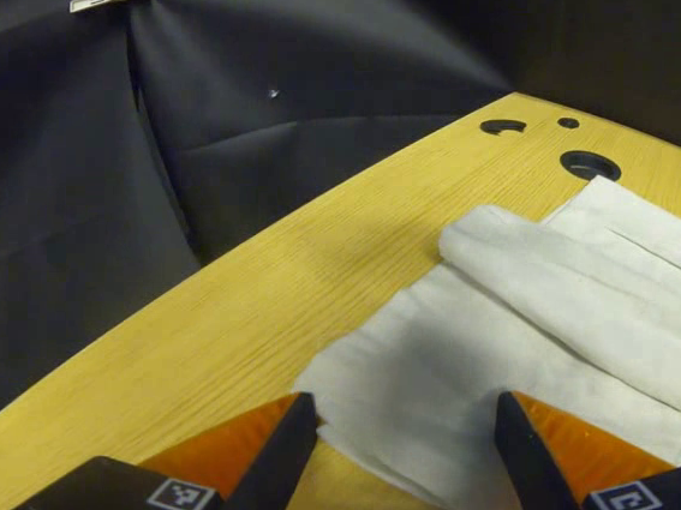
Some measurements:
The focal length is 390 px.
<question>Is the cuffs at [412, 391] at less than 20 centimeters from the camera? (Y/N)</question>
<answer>Y</answer>
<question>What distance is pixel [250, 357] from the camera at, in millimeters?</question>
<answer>171 millimeters</answer>
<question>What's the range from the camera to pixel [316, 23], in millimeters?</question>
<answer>403 millimeters</answer>
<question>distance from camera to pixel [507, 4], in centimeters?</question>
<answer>28.5 centimeters</answer>
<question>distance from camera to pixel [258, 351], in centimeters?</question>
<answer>17.3 centimeters</answer>
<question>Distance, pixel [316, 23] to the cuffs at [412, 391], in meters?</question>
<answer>0.473 meters</answer>
